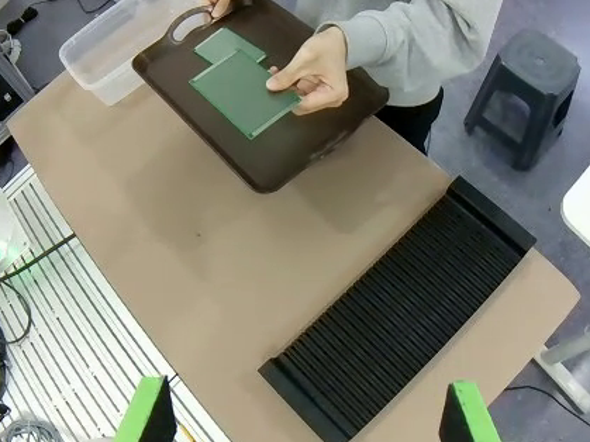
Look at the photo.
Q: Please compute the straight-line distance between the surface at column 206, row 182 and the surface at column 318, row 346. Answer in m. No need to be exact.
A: 0.39 m
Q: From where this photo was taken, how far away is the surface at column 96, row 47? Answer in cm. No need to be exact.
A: 112 cm
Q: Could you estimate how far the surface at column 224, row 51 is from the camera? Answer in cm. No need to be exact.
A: 87 cm
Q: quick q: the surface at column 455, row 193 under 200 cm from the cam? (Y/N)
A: Y
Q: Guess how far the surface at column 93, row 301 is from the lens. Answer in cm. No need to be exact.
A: 103 cm
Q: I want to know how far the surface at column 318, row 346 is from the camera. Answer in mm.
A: 789 mm
